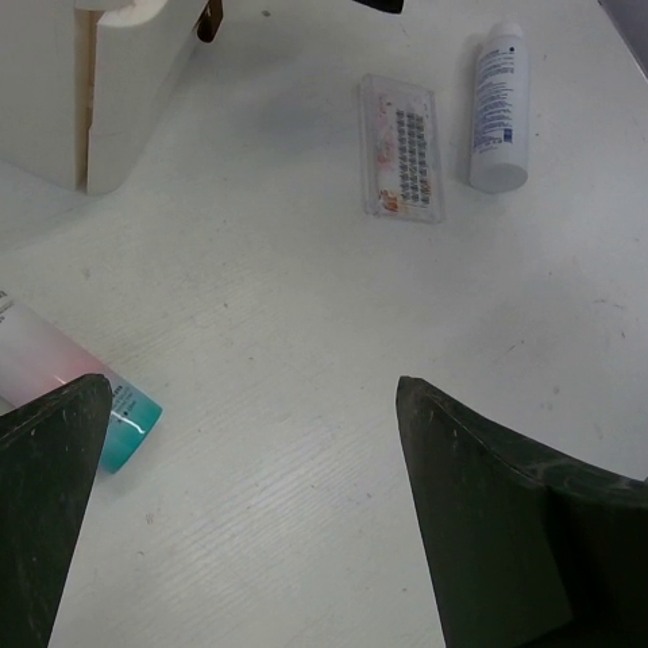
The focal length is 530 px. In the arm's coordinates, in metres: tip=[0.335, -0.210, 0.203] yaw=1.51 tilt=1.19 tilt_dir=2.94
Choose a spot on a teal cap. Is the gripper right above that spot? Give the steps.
Teal cap: at (127, 432)
Spot straight below the gripper: (155, 437)
Gap right in the image ≈ -0.020 m
Gap up in the image ≈ -0.001 m
Image right, in the arm's axes = (cos(yaw), sin(yaw)) = (cos(1.51), sin(1.51)) = (0.061, 0.998)
Image up, in the arm's axes = (-sin(yaw), cos(yaw)) = (-0.998, 0.061)
Move = gap right * image right + gap up * image up = -0.020 * (0.061, 0.998) + (-0.001) * (-0.998, 0.061) = (0.000, -0.020) m
Goal = tip + move = (0.335, -0.210) + (0.000, -0.020) = (0.335, -0.230) m
Distance to move = sqrt(0.000^2 + (-0.020)^2) = 0.02000 m
Lined up (within 0.02 m)? 0.02000 >= 0.02, so no
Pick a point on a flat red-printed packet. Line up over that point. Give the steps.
Flat red-printed packet: at (401, 147)
Spot straight below the gripper: (155, 437)
Gap right in the image ≈ 0.178 m
Gap up in the image ≈ 0.234 m
Image right, in the arm's axes = (cos(yaw), sin(yaw)) = (cos(1.51), sin(1.51)) = (0.061, 0.998)
Image up, in the arm's axes = (-sin(yaw), cos(yaw)) = (-0.998, 0.061)
Move = gap right * image right + gap up * image up = 0.178 * (0.061, 0.998) + 0.234 * (-0.998, 0.061) = (-0.223, 0.192) m
Goal = tip + move = (0.335, -0.210) + (-0.223, 0.192) = (0.112, -0.018) m
Distance to move = sqrt((-0.223)^2 + 0.192^2) = 0.294 m
Lined up to begin with (within 0.02 m)? 0.294 >= 0.02, so no
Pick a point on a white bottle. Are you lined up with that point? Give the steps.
White bottle: at (500, 108)
Spot straight below the gripper: (155, 437)
Gap right in the image ≈ 0.248 m
Gap up in the image ≈ 0.263 m
Image right, in the arm's axes = (cos(yaw), sin(yaw)) = (cos(1.51), sin(1.51)) = (0.061, 0.998)
Image up, in the arm's axes = (-sin(yaw), cos(yaw)) = (-0.998, 0.061)
Move = gap right * image right + gap up * image up = 0.248 * (0.061, 0.998) + 0.263 * (-0.998, 0.061) = (-0.247, 0.264) m
Goal = tip + move = (0.335, -0.210) + (-0.247, 0.264) = (0.088, 0.054) m
Distance to move = sqrt((-0.247)^2 + 0.264^2) = 0.362 m
Lined up (within 0.02 m)? 0.362 >= 0.02, so no
